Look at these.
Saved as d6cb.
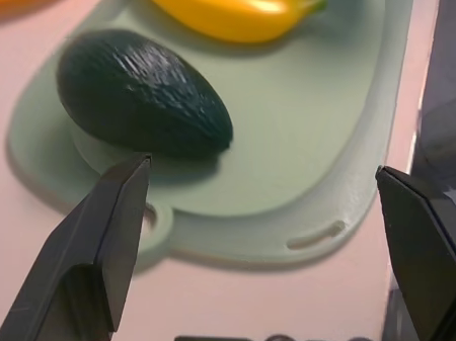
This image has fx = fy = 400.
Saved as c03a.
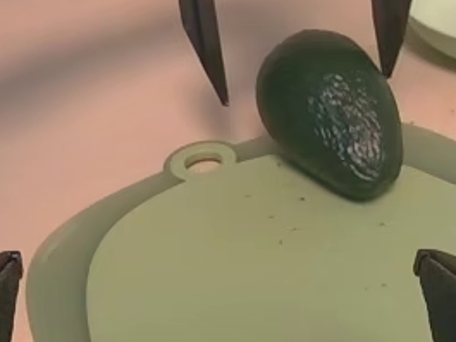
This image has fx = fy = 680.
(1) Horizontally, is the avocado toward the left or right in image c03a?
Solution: Right.
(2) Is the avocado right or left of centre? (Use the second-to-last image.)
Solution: Left.
